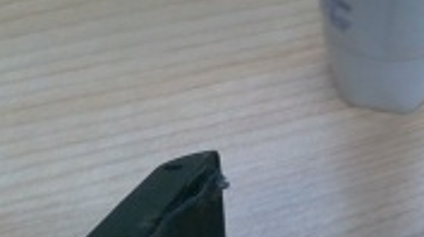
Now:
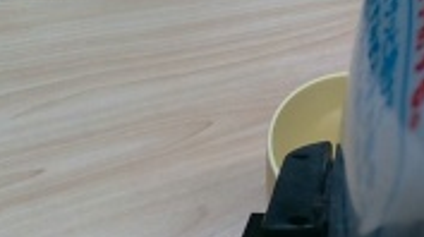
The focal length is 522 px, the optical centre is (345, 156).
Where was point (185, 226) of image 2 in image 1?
out of view
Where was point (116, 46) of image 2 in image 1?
out of view
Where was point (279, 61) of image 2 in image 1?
out of view
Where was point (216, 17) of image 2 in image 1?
out of view
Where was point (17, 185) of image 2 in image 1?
out of view
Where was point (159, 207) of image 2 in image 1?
out of view
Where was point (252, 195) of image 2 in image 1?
out of view
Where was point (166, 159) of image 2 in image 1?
out of view
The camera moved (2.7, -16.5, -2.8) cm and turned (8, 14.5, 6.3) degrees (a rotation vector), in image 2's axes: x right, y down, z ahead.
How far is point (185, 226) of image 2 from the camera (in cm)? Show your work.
Same point in image 1: out of view, so can't triangulate
Depth by eye: about 28.3 cm
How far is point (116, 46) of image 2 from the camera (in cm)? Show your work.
Same point in image 1: out of view, so can't triangulate
Depth by eye: about 36.2 cm
